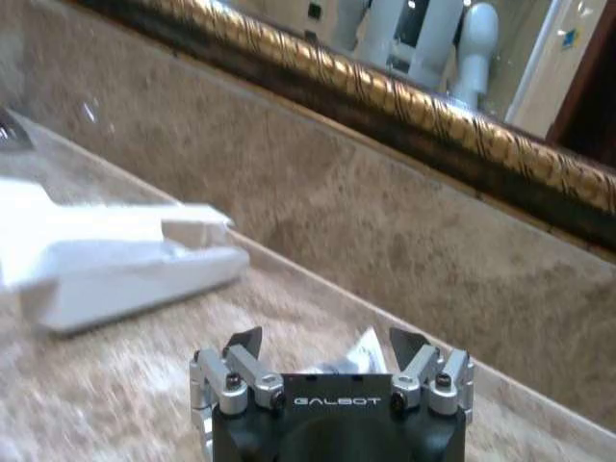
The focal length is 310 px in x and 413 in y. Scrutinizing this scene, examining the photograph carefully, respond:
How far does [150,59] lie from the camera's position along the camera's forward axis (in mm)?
357

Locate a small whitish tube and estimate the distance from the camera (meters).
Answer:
(354,355), 0.265 meters

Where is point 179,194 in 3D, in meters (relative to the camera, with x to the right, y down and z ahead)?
(-0.154, -0.038, 0.373)

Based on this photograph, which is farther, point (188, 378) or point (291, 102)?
point (291, 102)

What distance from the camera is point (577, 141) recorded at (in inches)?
41.61

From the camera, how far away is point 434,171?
0.309 metres

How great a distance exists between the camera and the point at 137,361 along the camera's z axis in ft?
0.665

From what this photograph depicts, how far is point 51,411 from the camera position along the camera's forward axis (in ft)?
0.533

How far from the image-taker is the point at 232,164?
1.161 feet

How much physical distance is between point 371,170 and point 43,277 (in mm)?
268

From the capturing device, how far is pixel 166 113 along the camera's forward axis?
36.2 centimetres

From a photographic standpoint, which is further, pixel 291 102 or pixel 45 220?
pixel 291 102

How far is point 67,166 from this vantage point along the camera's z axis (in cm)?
36.1

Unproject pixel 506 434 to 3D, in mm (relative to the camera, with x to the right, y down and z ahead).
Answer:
(162, 121, 254)

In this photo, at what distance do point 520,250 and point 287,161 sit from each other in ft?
0.793

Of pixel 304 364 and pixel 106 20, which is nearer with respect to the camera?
pixel 304 364

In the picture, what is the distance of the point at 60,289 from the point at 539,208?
38.2 cm

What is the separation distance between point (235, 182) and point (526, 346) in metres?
0.330
